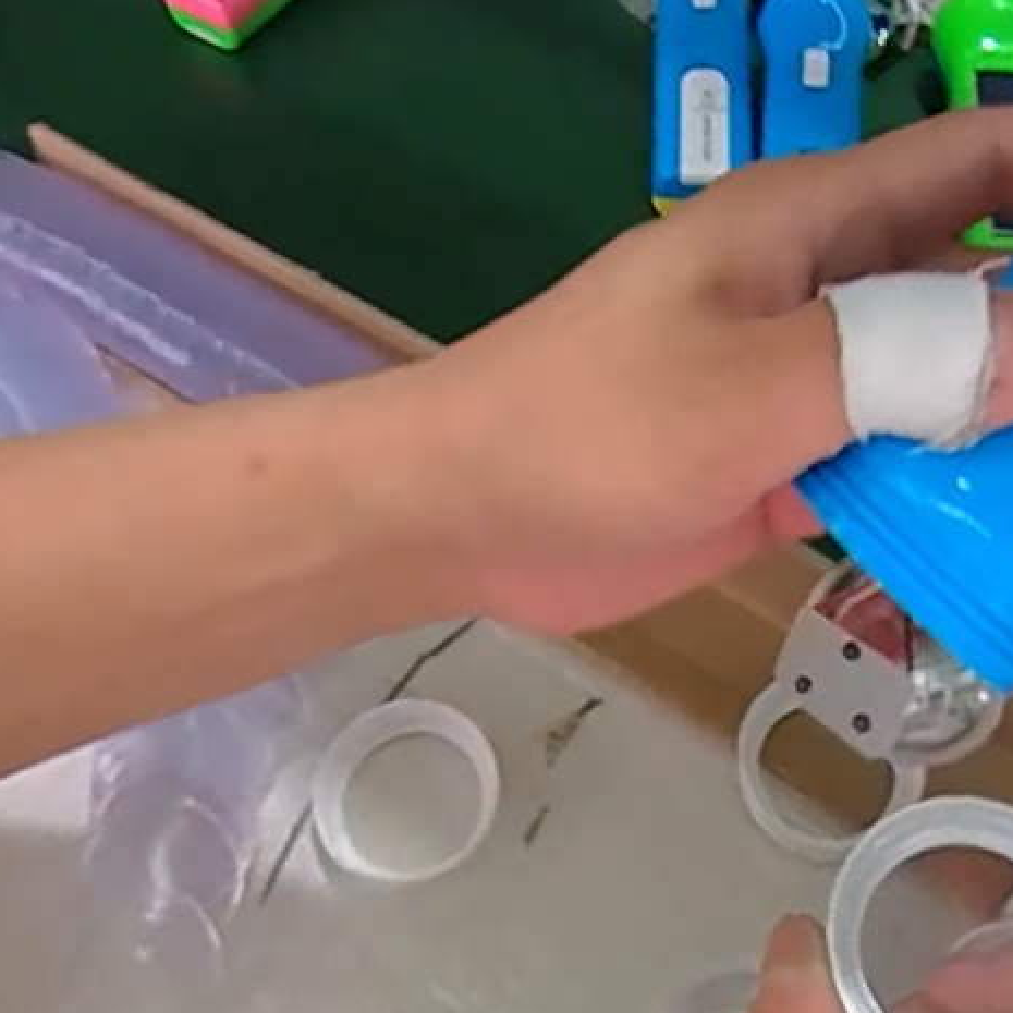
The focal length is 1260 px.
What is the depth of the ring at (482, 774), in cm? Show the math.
Endpoints: (309, 792), (500, 792)
Actual size ≈ 5.7 cm
Size in pixels = 500 − 309 = 191 px
Distance = focal length × actual size / size in pixels = 1260 × 5.7 / 191 = 37.6 cm
